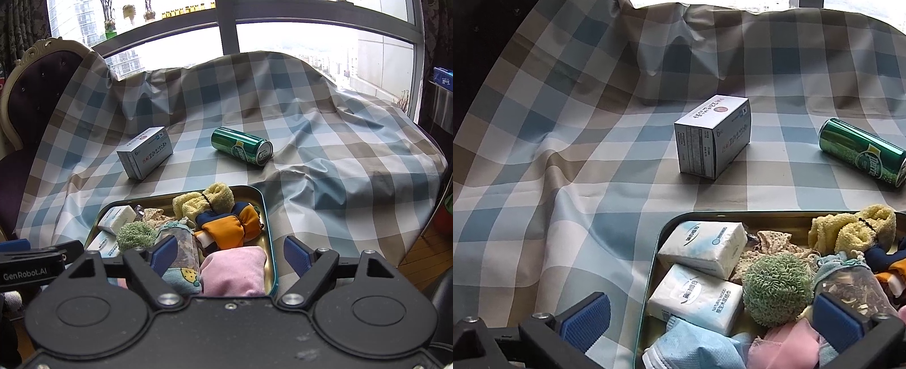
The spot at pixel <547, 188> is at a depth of 43.4cm.
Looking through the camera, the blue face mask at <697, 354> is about 19.5cm away.
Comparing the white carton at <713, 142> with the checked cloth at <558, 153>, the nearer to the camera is the white carton.
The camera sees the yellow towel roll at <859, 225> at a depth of 29.2cm.
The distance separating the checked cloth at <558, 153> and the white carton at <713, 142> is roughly 27.4cm.
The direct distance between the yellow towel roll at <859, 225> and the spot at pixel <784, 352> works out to 15.8cm.
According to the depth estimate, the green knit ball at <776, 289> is 22.9cm from the camera.
